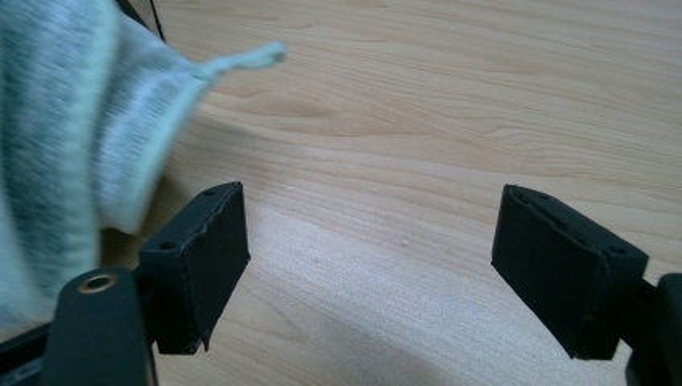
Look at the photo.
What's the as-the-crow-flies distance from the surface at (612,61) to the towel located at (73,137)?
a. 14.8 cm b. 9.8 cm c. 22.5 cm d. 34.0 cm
d
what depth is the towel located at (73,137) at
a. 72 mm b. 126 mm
b
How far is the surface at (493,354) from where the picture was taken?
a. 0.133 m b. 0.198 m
a
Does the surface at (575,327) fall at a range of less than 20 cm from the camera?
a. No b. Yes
b
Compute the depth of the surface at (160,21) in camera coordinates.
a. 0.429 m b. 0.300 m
b
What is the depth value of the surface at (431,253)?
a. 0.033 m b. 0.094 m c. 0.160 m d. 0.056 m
c
